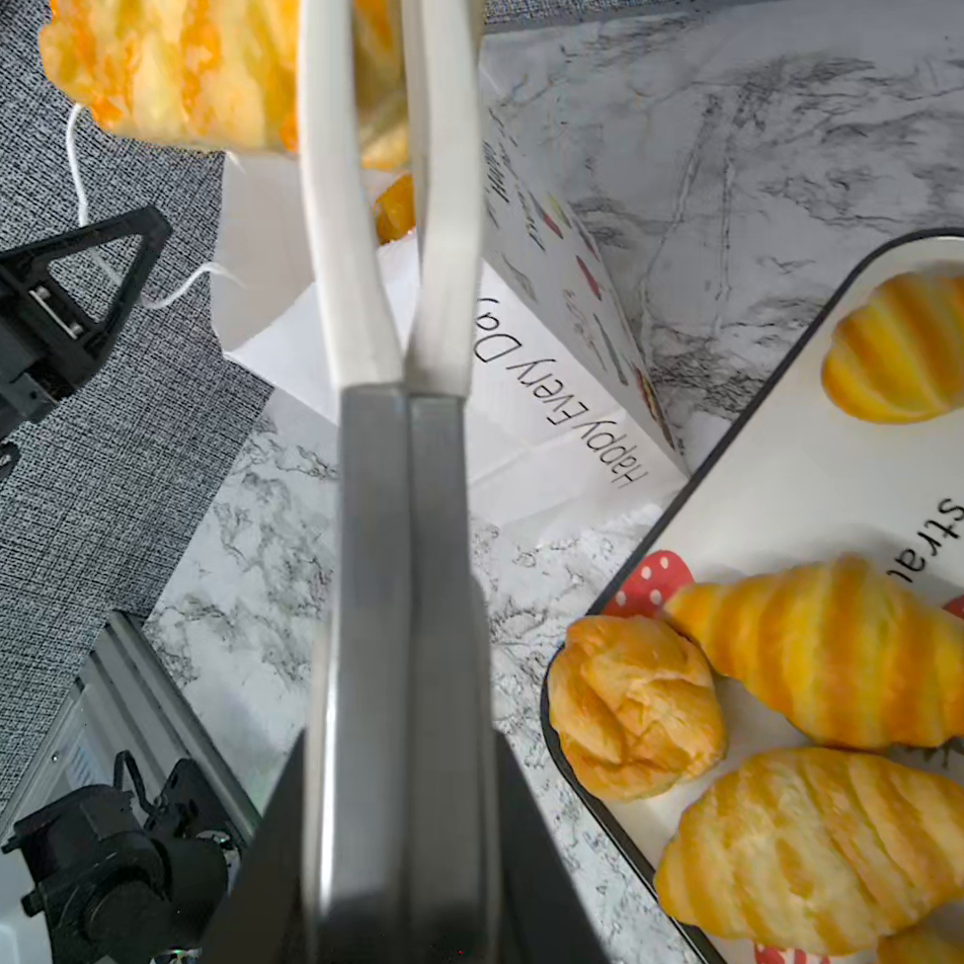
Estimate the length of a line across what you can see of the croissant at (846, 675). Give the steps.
Actual size ≈ 7.5 cm
Edges: (808, 734), (906, 587)
Apparent size = √((906 − 808)² + (734 − 587)²) = 177 px
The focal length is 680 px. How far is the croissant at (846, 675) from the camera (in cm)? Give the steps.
Depth = focal length × actual size / apparent size = 680 × 7.5 / 177 = 28.8 cm
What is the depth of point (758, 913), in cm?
27.8
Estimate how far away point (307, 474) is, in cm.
64.2
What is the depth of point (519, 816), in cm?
7.0
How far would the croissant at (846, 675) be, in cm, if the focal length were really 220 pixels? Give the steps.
Depth = focal length × actual size / apparent size = 220 × 7.5 / 177 = 9.3 cm
